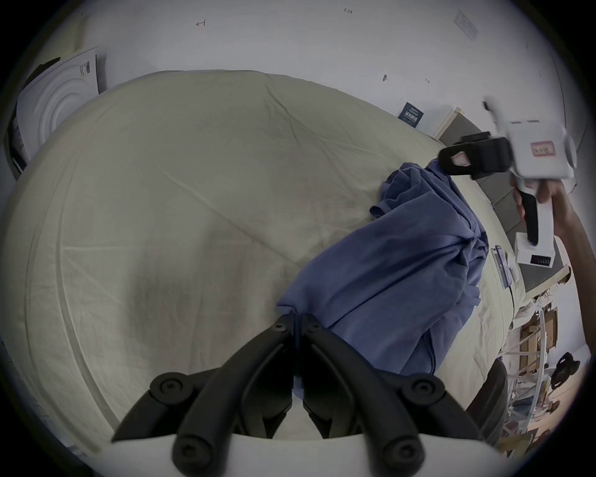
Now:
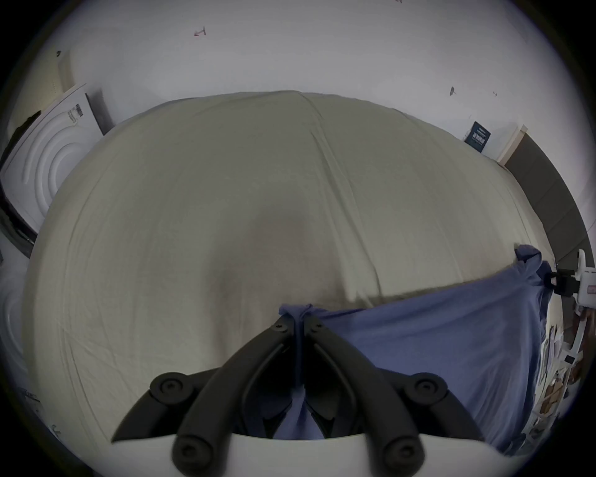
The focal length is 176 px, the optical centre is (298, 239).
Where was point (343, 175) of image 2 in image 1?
[282, 94]
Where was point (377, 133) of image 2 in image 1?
[310, 90]
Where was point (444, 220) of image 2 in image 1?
[343, 115]
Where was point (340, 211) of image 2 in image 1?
[278, 99]
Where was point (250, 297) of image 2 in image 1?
[234, 108]
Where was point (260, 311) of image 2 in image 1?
[239, 110]
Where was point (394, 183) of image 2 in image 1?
[311, 101]
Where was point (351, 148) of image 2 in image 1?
[290, 90]
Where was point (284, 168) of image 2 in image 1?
[252, 89]
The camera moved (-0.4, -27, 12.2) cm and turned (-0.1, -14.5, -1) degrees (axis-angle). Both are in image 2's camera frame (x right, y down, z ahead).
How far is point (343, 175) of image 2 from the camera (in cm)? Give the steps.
Match in image 1: (282, 94)
Lens distortion: too large to triangulate
Depth by eye ≈ 20.5 cm
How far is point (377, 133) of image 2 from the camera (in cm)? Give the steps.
Match in image 1: (310, 90)
Lens distortion: too large to triangulate
Depth by eye ≈ 28.8 cm
